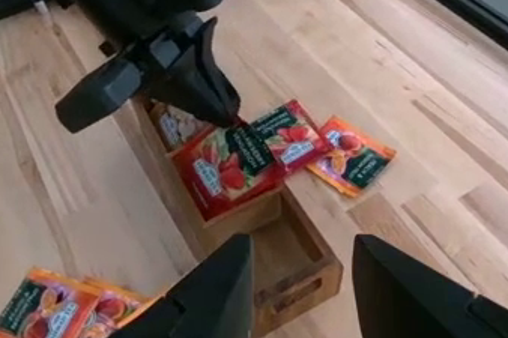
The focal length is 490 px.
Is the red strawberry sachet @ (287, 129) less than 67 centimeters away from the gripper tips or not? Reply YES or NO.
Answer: YES
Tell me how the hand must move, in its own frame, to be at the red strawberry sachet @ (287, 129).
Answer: right by 1.1 centimeters / down by 7.6 centimeters / forward by 36.6 centimeters
